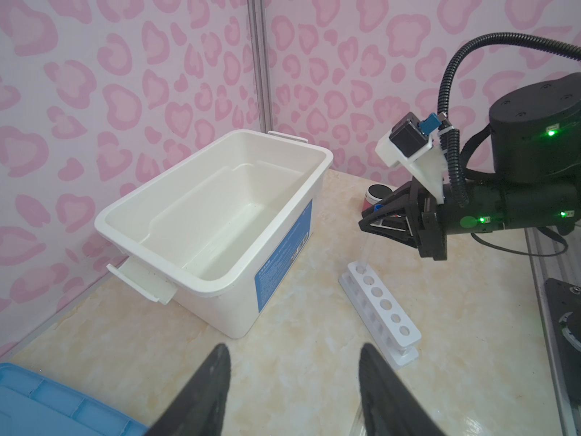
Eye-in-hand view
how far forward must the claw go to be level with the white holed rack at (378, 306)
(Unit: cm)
Looks like 20.2 cm.
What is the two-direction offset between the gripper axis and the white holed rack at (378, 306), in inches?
Aligning the claw with the white holed rack at (378, 306) in the end effector's frame takes 5.1 in right and 7.1 in down.
